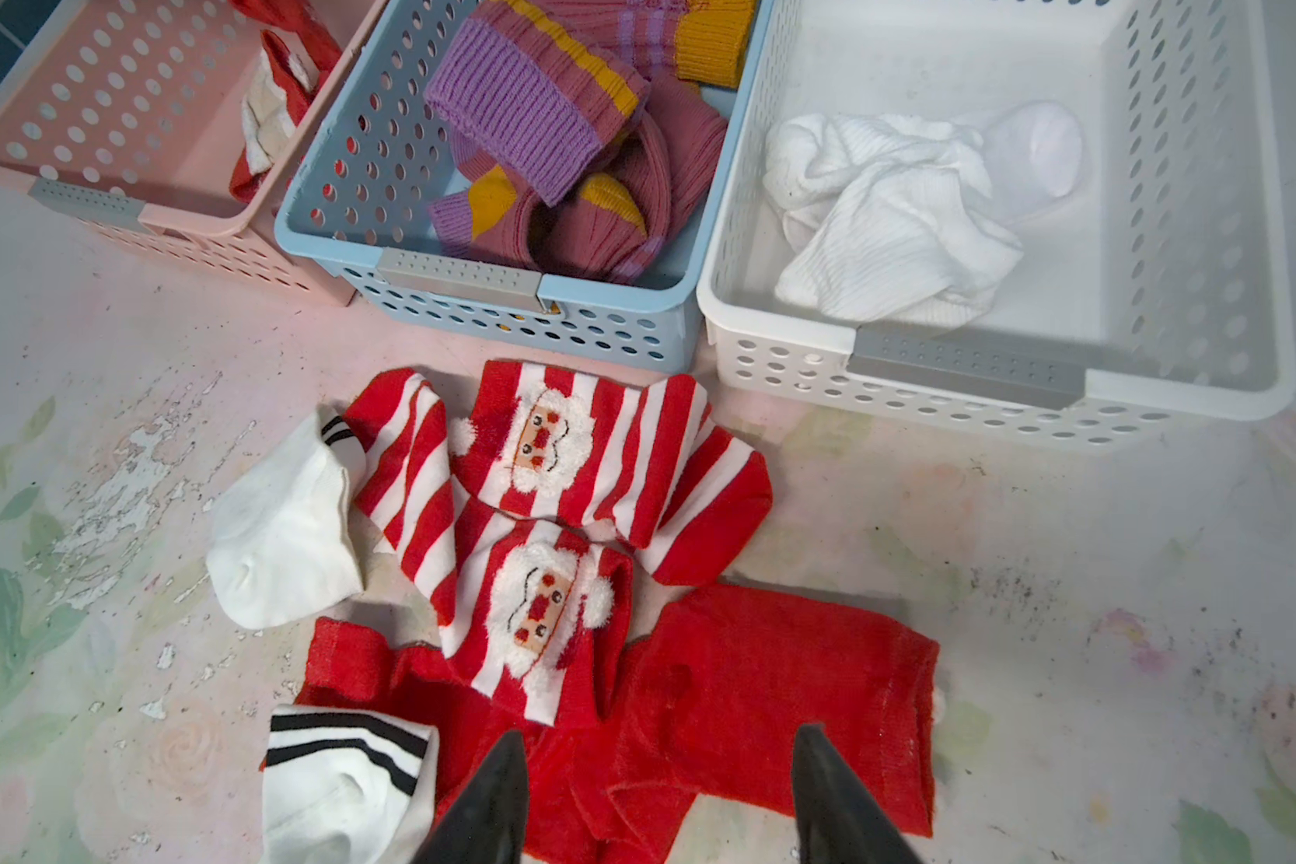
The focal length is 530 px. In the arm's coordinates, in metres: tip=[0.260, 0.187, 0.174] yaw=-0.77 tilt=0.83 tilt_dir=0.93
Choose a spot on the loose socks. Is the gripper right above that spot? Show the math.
Loose socks: at (539, 452)
Where the gripper would land: (694, 698)
Gap right in the picture ≈ -0.084 m
Gap up in the picture ≈ 0.114 m
Picture right, in the arm's axes = (cos(yaw), sin(yaw)) = (cos(-0.77), sin(-0.77)) = (0.718, -0.696)
Picture up, in the arm's axes = (-sin(yaw), cos(yaw)) = (0.696, 0.718)
Move = gap right × picture right + gap up × picture up = -0.084 × (0.718, -0.696) + 0.114 × (0.696, 0.718) = (0.019, 0.140) m
Target = tip + move = (0.260, 0.187) + (0.019, 0.140) = (0.279, 0.327) m
Length of the move = √(0.019² + 0.140²) = 0.141 m
Lined up (within 0.02 m)? 0.141 ≥ 0.02, so no
